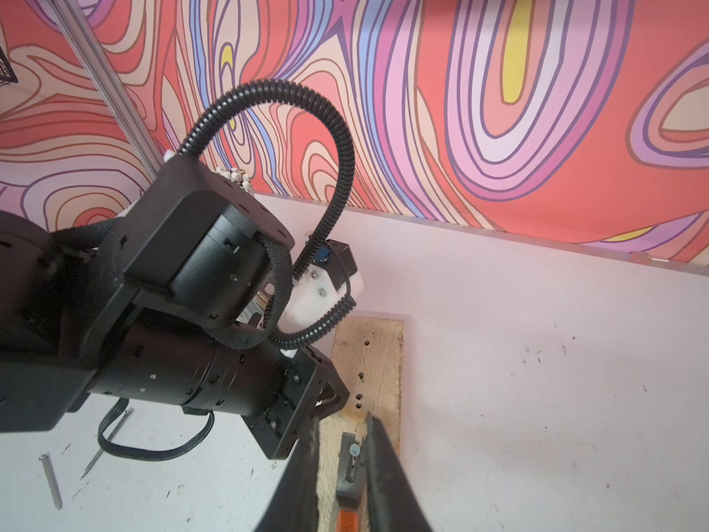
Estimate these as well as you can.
What's the camera's distance to pixel x=49, y=457 in inches?
12.8 in
Please determine whether pixel x=413, y=127 is closer to the camera than pixel x=324, y=247.
no
Tell me how far it is between pixel x=216, y=224 and pixel x=49, y=457. (in inches)
15.8 in
how far away is pixel x=15, y=482 from the camera in this shot
(in inches)
12.3 in
For pixel x=56, y=499 and pixel x=543, y=138, whose distance to the camera is larger?
pixel x=543, y=138
What distance is pixel x=216, y=224 from the camera at in inches?
5.4 in
Length of the straight line joining pixel x=413, y=127 and pixel x=543, y=138 in inches?
7.0 in
